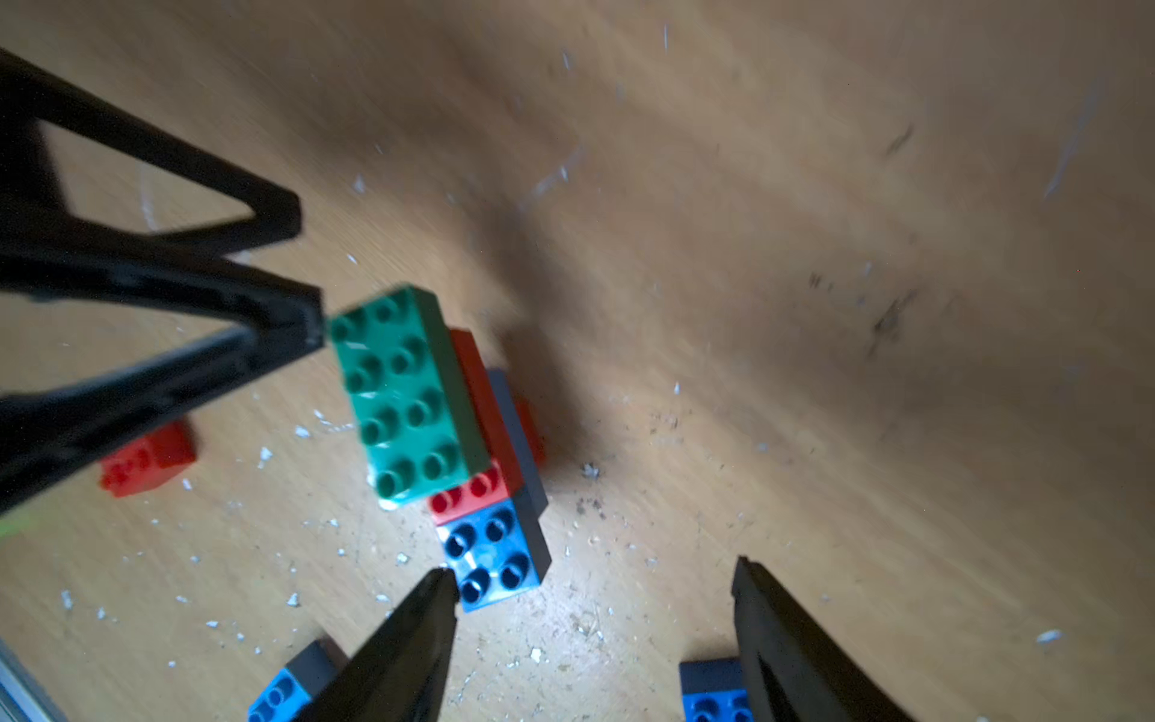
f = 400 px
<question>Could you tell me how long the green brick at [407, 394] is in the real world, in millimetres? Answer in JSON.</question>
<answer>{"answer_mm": 61}</answer>
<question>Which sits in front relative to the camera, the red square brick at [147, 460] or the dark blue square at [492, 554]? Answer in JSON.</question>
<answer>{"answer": "dark blue square"}</answer>
